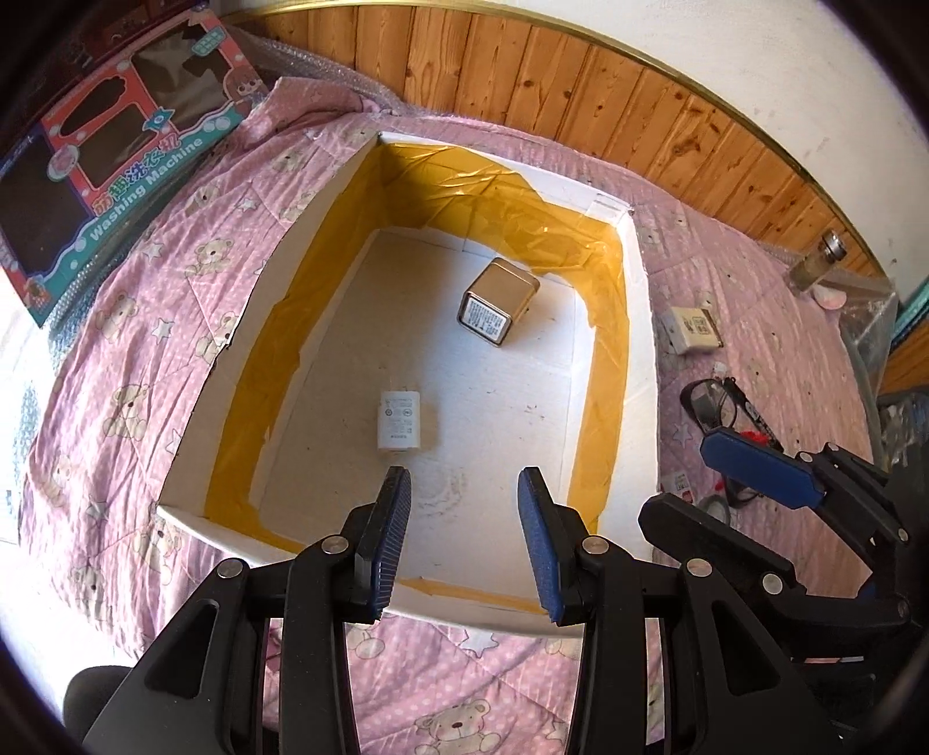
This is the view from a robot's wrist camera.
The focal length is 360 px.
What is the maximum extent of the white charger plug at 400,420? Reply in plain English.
The longest side of the white charger plug at 400,420 is approximately 4.3 centimeters.
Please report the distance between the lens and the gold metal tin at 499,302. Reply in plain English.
The gold metal tin at 499,302 lies at roughly 27.4 centimeters from the camera.
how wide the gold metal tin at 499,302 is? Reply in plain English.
From the image, the width of the gold metal tin at 499,302 is estimated at 4.7 centimeters.
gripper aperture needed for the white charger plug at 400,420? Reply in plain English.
The white charger plug at 400,420 is approximately 3.0 centimeters in width.
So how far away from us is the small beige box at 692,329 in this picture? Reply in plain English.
The small beige box at 692,329 has a depth from the camera of 33.7 centimeters.
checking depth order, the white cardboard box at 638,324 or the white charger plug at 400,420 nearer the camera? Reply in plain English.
Of the white cardboard box at 638,324 and the white charger plug at 400,420, the lower depth value goes to the white cardboard box.
